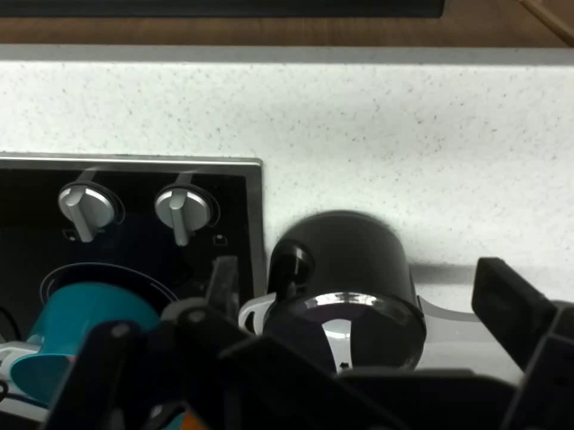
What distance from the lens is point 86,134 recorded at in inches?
11.84

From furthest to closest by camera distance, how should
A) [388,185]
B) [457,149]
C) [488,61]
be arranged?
[388,185] > [457,149] > [488,61]

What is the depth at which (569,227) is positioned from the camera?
34.3cm

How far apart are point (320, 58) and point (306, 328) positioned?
17.6 cm

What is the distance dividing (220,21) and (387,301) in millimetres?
274

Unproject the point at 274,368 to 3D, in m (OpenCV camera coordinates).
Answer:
(-0.003, 0.031, 0.088)

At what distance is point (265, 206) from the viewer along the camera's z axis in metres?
0.340

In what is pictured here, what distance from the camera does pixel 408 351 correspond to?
0.301 metres

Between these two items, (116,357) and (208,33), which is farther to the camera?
(208,33)

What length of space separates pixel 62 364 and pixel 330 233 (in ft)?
0.917

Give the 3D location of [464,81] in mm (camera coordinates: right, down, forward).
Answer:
(106, -80, 267)

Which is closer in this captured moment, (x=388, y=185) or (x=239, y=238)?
(x=388, y=185)

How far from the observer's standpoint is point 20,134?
302 millimetres

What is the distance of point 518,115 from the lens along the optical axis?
0.921 ft

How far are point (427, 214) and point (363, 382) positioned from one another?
0.266 m

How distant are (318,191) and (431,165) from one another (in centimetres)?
8.1

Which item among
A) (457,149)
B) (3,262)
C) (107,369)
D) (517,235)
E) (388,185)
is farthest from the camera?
(3,262)

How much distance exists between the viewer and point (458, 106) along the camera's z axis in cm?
27.8

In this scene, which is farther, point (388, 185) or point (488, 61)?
point (388, 185)

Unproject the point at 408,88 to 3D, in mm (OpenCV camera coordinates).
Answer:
(74, -77, 271)

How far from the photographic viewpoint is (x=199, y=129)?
11.63 inches

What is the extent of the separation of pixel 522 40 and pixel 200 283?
0.332 m

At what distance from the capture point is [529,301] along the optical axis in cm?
12.9
